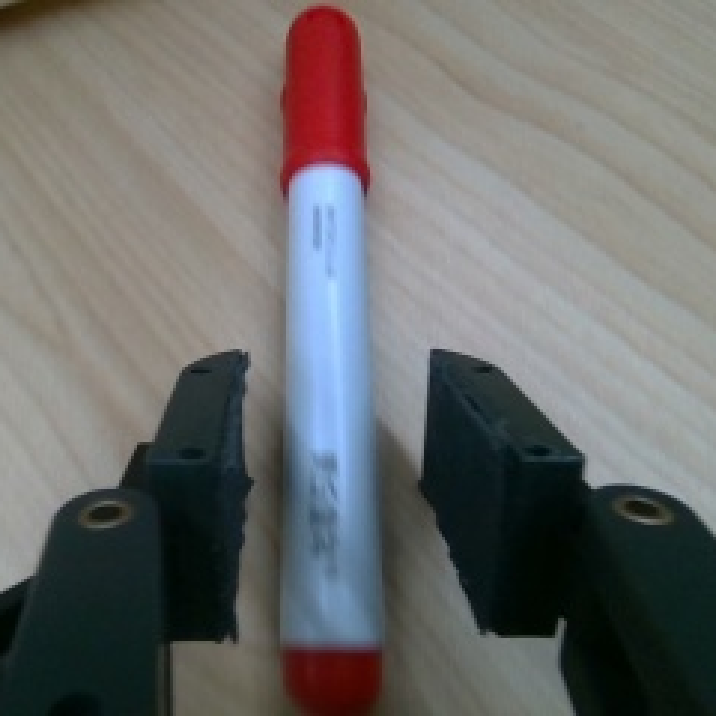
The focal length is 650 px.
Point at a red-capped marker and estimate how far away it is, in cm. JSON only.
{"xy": [326, 371], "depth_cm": 9.1}
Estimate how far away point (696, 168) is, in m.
0.143
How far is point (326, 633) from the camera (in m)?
0.081
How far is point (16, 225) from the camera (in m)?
0.129
